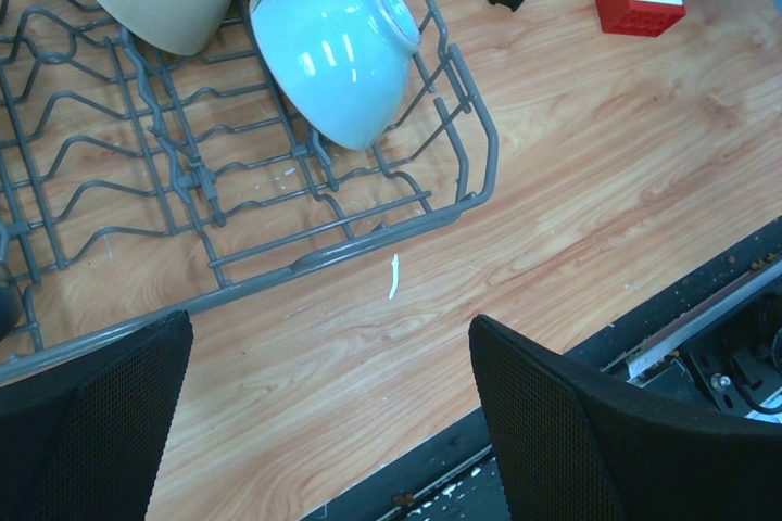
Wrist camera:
Relative to where the hand is now, is the beige bowl at (176, 24) left or right? Tell me briefly. Answer: My answer: left.
Work out how far the beige bowl at (176, 24) is from the camera's viewpoint. Tell me briefly. Answer: That's 277mm.
What is the depth gap between the gripper fingertips and the blue-floral white bowl at (339, 46), along the approach direction only? Tell me briefly. Answer: I'd say 177mm.
Lateral offset, tool tip to the blue-floral white bowl at (339, 46)? Tell me briefly. Answer: 3mm to the right, roughly.
